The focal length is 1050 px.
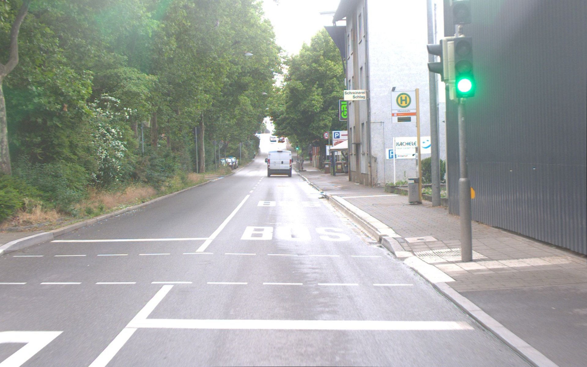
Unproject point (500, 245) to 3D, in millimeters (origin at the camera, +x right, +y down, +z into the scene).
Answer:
(3446, 1077, 17271)

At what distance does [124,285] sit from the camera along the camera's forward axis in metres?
13.1

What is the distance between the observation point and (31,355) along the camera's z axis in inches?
331

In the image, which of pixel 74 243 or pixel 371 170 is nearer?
pixel 74 243

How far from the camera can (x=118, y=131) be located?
33.0 metres

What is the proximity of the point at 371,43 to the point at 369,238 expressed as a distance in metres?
34.0

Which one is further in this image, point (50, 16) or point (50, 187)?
point (50, 16)

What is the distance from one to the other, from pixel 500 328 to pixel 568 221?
6.48m

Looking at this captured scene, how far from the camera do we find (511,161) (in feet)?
64.2

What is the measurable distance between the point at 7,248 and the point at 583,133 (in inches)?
376

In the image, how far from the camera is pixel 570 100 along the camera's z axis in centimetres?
1529

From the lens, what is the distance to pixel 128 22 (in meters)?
32.5

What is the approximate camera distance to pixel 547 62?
16596 millimetres

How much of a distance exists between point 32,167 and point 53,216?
2355 mm

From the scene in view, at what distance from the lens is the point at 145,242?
19.7m

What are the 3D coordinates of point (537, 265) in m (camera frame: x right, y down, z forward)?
(3.41, 1.17, 14.52)

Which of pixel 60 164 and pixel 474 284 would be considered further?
pixel 60 164

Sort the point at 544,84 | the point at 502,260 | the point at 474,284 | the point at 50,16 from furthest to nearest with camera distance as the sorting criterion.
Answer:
1. the point at 50,16
2. the point at 544,84
3. the point at 502,260
4. the point at 474,284

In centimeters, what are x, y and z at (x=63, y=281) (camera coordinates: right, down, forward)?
(-298, 133, 1370)

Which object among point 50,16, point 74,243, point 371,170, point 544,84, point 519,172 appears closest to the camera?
point 544,84

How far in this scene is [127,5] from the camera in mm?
31392

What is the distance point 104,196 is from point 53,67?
14.0ft

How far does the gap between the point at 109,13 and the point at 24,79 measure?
219 inches
